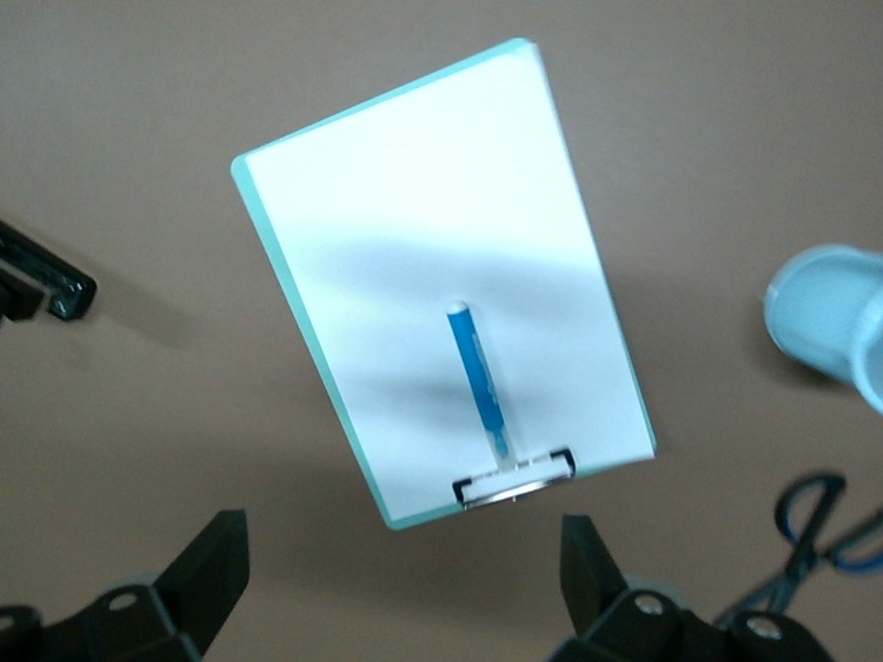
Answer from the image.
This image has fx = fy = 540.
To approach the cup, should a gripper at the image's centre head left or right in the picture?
right

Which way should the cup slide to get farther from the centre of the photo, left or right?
right

